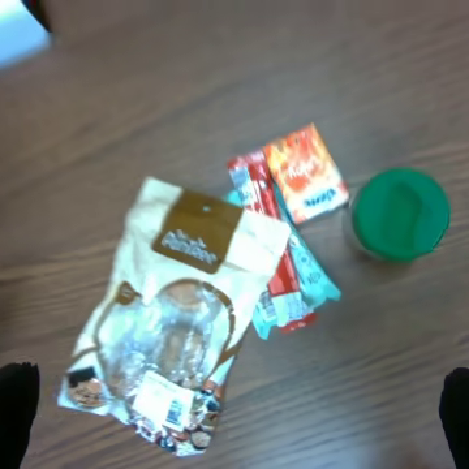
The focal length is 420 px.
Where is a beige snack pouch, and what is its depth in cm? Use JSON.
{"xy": [202, 246], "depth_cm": 37.4}
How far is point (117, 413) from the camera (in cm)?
38.3
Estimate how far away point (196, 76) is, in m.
0.413
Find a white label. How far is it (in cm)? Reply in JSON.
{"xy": [162, 404], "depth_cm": 37.3}
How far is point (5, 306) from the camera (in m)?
0.432
